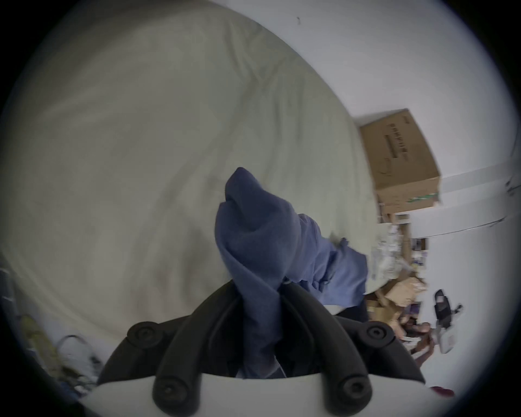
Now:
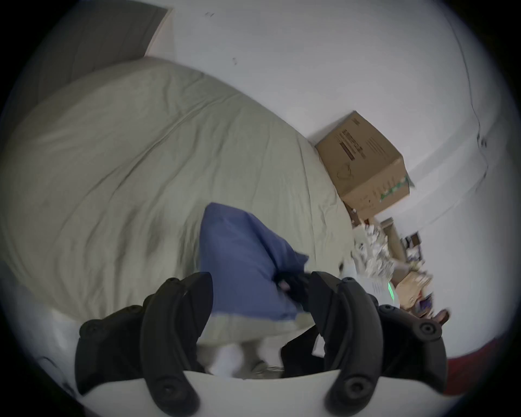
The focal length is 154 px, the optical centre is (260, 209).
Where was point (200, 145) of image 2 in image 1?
[282, 127]
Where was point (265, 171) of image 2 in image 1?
[331, 163]
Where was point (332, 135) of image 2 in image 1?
[380, 123]
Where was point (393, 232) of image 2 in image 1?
[407, 232]
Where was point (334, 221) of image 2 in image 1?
[368, 217]
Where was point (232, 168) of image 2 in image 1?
[310, 159]
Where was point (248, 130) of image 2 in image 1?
[315, 109]
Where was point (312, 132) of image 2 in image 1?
[360, 114]
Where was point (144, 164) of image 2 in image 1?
[230, 151]
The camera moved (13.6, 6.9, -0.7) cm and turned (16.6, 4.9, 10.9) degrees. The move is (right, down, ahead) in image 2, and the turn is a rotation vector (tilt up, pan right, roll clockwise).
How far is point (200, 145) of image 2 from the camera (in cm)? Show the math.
Same point in image 1: (282, 127)
Lens distortion: too large to triangulate
Depth by eye ≈ 32.9 cm
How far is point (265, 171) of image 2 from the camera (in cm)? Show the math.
Same point in image 1: (331, 163)
Lens distortion: too large to triangulate
Depth by eye ≈ 44.8 cm
